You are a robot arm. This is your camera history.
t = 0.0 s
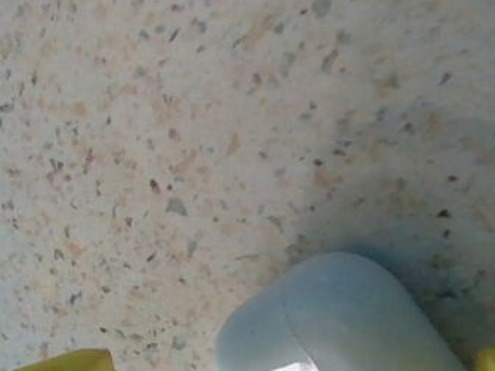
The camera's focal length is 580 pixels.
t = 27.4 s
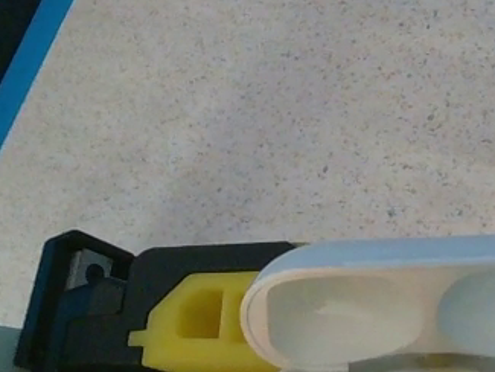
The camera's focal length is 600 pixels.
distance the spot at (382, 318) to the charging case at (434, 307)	0.9 centimetres
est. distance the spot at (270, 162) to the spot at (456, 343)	38.6 centimetres
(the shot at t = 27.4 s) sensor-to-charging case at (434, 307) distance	8.6 centimetres
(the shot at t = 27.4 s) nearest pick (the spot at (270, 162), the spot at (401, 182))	The spot at (401, 182)
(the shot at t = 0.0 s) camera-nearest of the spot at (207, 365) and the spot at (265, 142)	The spot at (265, 142)
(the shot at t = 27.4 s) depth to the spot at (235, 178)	48.6 centimetres
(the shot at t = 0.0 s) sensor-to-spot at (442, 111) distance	9.6 centimetres
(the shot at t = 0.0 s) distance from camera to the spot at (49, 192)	15.0 centimetres
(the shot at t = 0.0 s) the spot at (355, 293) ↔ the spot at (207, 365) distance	5.4 centimetres
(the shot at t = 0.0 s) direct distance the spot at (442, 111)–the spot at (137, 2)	6.6 centimetres
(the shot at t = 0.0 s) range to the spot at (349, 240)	11.2 centimetres
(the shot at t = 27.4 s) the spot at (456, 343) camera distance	8.9 centimetres
